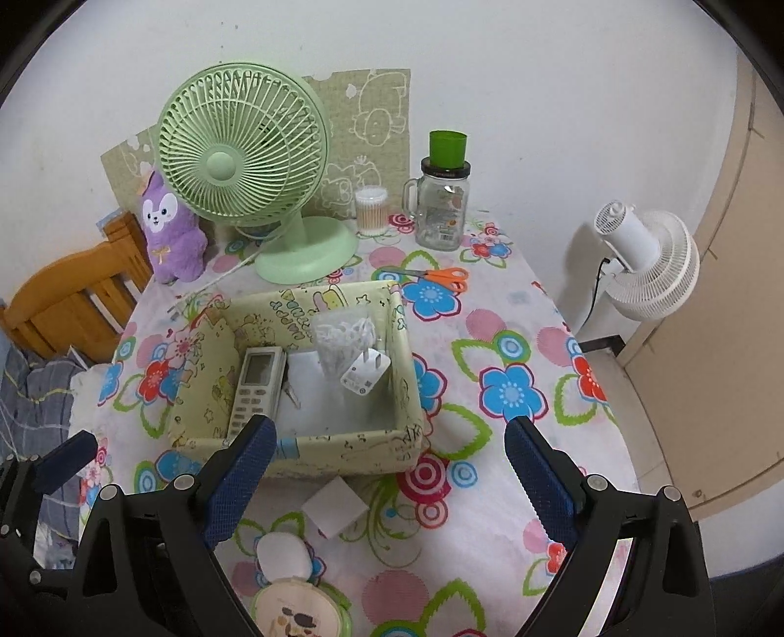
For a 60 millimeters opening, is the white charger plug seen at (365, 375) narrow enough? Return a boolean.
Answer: true
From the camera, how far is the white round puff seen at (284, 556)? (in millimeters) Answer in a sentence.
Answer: The z-distance from the camera to the white round puff seen at (284, 556) is 193 millimeters.
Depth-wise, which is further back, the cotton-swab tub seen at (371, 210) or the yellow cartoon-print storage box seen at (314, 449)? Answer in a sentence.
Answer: Of the cotton-swab tub seen at (371, 210) and the yellow cartoon-print storage box seen at (314, 449), the more distant from the viewpoint is the cotton-swab tub.
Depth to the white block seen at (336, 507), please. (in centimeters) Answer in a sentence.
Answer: The white block seen at (336, 507) appears at a camera distance of 22.0 centimeters.
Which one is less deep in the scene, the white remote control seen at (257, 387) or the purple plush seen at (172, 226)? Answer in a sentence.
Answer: Of the two, the white remote control seen at (257, 387) and the purple plush seen at (172, 226), the one nearest the camera is the white remote control.
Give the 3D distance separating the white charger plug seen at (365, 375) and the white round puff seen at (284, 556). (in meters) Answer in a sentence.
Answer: Measured point to point, the white charger plug seen at (365, 375) and the white round puff seen at (284, 556) are 0.179 meters apart.
